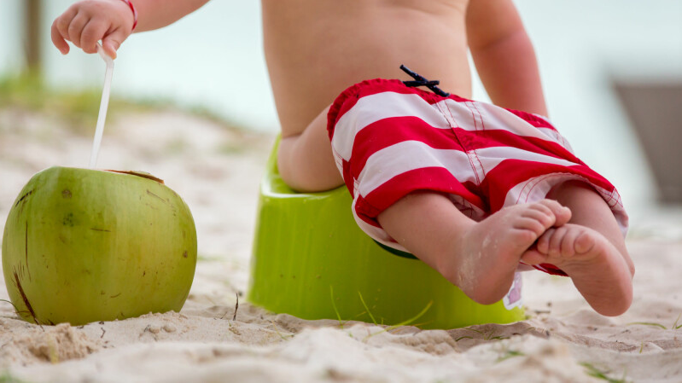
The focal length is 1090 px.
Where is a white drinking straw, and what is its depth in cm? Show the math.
Location: (102, 107)
Edge pixels: (93, 168), (103, 48)
Size in pixels = √((103 − 93)² + (168 − 48)²) = 120 px
Real size ≈ 10.8 cm
Distance from the camera = focal length × real size ÷ size in pixels = 1090 × 10.8 ÷ 120 = 98.1 cm
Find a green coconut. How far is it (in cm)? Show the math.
Location: (96, 247)
Edge pixels: (2, 251), (195, 242)
Size in pixels = √((195 − 2)² + (251 − 242)²) = 193 px
Real size ≈ 16.5 cm
Distance from the camera = focal length × real size ÷ size in pixels = 1090 × 16.5 ÷ 193 = 93.2 cm
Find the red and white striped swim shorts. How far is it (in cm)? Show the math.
Location: (448, 153)
Edge pixels: (330, 136), (614, 189)
Size in pixels = √((614 − 330)² + (189 − 136)²) = 289 px
Real size ≈ 25.3 cm
Distance from the camera = focal length × real size ÷ size in pixels = 1090 × 25.3 ÷ 289 = 95.4 cm
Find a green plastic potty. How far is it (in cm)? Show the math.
Location: (349, 267)
Edge pixels: (257, 229), (523, 318)
Size in pixels = √((523 − 257)² + (318 − 229)²) = 280 px
Real size ≈ 27.3 cm
Distance from the camera = focal length × real size ÷ size in pixels = 1090 × 27.3 ÷ 280 = 106.3 cm
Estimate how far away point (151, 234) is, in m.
0.948
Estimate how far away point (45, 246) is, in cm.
92.1
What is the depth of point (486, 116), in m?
0.992
